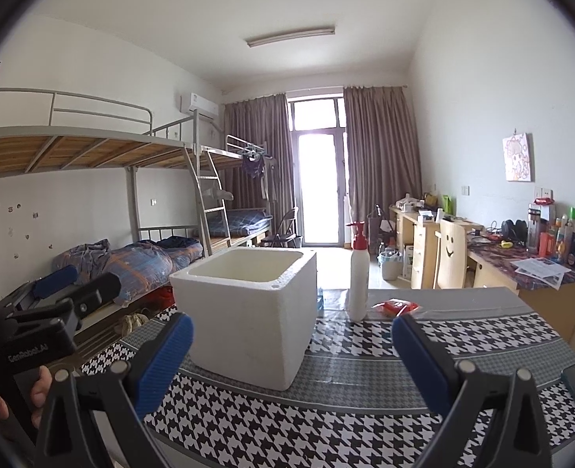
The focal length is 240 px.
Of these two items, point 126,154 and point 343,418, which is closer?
point 343,418

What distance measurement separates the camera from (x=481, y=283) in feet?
2.503

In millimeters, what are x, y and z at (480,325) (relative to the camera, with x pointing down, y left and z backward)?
(182, -395, -347)

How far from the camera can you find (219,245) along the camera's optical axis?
95.69 inches

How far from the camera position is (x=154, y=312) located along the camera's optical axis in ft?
5.506

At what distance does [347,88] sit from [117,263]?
13.116 ft

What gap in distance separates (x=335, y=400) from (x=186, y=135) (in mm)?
3733

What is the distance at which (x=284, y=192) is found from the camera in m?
3.969

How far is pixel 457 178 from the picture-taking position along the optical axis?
1.982 m

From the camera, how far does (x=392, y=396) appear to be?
0.802 ft

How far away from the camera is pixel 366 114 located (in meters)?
3.446

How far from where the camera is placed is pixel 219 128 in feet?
13.155

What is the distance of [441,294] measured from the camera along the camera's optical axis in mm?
515

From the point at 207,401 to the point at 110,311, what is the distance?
1306mm

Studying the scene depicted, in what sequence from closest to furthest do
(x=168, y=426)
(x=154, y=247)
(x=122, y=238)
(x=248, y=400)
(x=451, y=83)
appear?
1. (x=168, y=426)
2. (x=248, y=400)
3. (x=154, y=247)
4. (x=451, y=83)
5. (x=122, y=238)

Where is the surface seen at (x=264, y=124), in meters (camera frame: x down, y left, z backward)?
(-1.912, 0.398, -3.894)

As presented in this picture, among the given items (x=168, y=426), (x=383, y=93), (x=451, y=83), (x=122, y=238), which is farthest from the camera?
(x=383, y=93)

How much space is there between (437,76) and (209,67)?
10.604 feet

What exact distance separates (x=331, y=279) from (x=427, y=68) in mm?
3011

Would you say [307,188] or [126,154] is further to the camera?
[307,188]

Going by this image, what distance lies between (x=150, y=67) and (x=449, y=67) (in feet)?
11.605

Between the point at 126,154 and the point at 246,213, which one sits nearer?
the point at 126,154

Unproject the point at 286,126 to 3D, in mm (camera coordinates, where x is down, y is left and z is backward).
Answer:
(-1829, 16, -3817)
